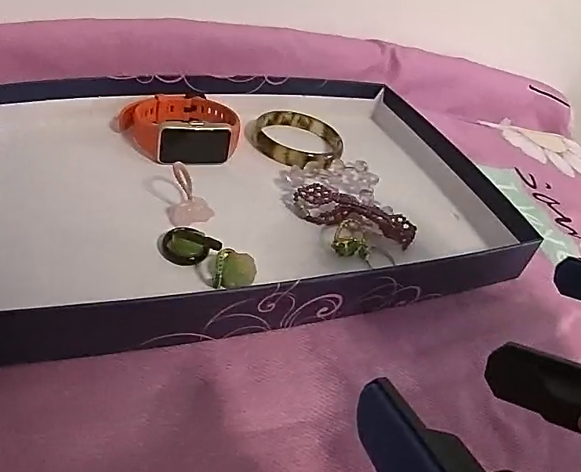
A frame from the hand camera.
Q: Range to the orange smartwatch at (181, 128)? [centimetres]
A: 25.8 cm
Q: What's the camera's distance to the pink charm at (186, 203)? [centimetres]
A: 23.6 cm
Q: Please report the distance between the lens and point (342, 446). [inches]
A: 6.6 in
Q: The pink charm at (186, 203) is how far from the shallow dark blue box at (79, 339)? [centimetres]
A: 10.0 cm
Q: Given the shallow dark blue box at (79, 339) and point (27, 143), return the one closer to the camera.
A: the shallow dark blue box at (79, 339)
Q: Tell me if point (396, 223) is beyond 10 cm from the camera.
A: yes
